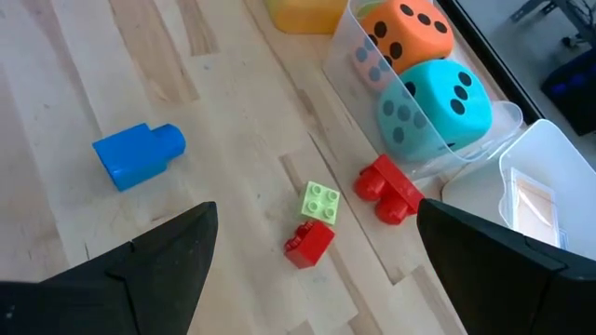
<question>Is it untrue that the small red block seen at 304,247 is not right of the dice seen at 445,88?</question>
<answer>No</answer>
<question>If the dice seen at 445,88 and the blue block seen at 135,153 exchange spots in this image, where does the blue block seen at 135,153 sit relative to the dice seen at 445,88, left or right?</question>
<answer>Right</answer>
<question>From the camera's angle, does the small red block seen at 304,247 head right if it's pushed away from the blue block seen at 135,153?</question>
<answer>Yes</answer>
